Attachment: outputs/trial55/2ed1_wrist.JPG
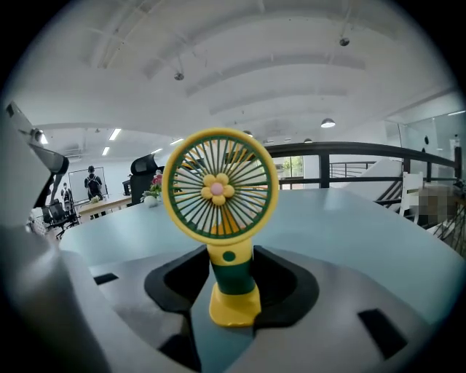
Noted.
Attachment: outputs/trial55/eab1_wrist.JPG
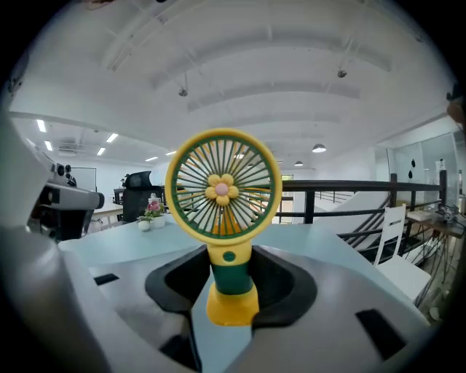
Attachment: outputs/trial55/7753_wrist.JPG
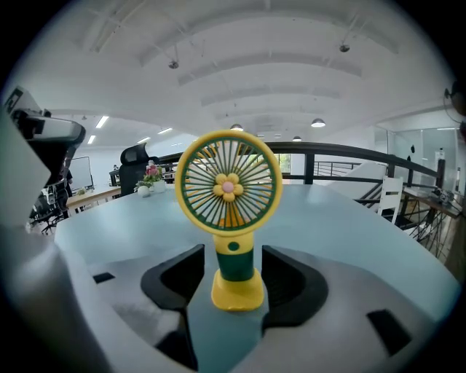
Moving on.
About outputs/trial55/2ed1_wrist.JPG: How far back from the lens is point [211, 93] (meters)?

2.78

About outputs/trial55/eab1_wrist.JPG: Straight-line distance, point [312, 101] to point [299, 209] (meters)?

5.31

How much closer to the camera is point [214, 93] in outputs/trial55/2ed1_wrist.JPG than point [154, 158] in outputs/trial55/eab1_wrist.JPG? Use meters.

2.40

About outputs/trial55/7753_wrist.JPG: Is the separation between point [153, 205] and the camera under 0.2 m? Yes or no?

no

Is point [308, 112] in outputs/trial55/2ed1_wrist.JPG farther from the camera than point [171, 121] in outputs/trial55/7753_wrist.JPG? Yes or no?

yes

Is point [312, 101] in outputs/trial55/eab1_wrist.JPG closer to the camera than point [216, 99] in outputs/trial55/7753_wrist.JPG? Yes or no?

yes

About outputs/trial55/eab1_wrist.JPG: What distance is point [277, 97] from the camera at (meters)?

2.54

